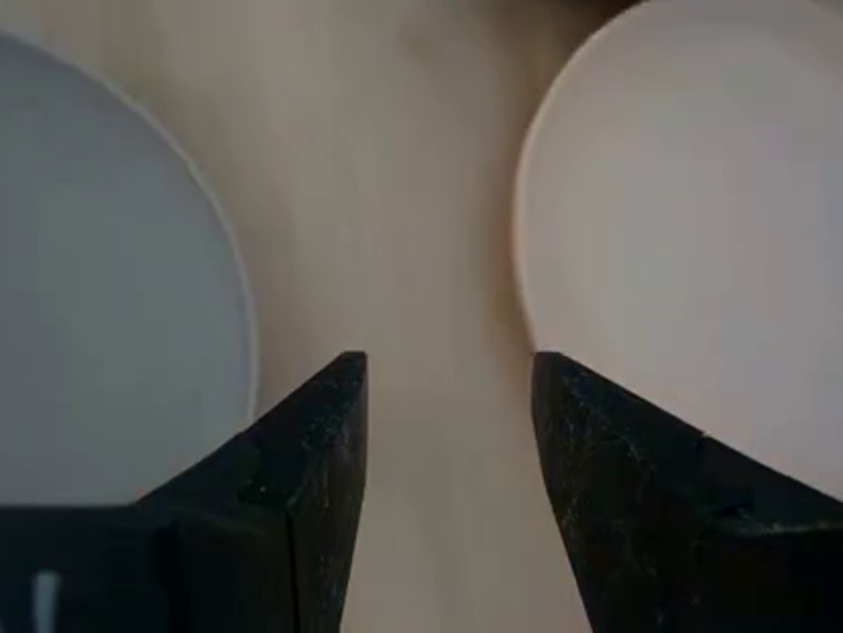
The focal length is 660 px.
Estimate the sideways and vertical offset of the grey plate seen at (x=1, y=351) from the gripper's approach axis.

119 millimeters left / 25 millimeters down

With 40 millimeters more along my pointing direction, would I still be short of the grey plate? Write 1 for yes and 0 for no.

1

